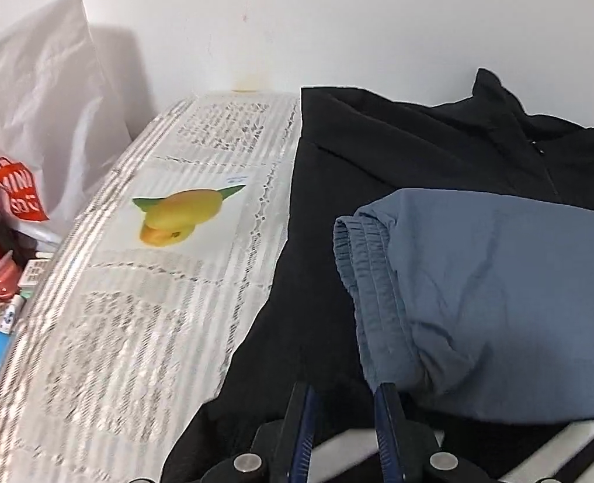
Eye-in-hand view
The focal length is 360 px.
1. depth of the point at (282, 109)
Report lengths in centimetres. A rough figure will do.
36
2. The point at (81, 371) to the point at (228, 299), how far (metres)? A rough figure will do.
0.09
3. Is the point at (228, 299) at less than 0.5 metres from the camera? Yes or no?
Yes.
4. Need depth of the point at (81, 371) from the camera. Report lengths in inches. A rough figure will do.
6
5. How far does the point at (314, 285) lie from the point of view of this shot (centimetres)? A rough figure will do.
18
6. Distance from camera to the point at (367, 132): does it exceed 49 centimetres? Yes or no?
No.
